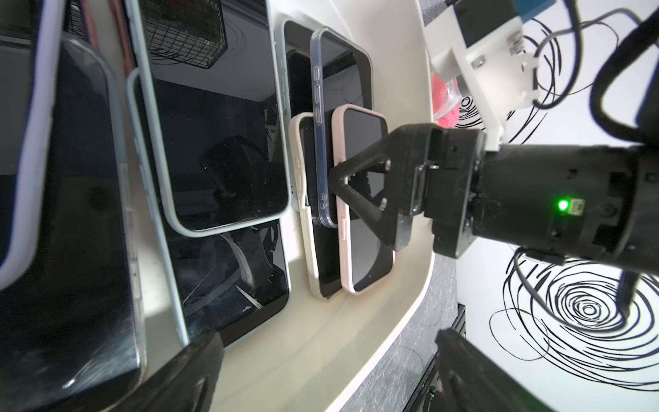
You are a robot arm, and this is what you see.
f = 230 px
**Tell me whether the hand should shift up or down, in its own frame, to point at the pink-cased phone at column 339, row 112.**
It's up.

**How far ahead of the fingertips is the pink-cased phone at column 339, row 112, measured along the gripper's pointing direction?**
5.2 in more.

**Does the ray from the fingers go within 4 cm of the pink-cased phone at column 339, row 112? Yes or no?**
No

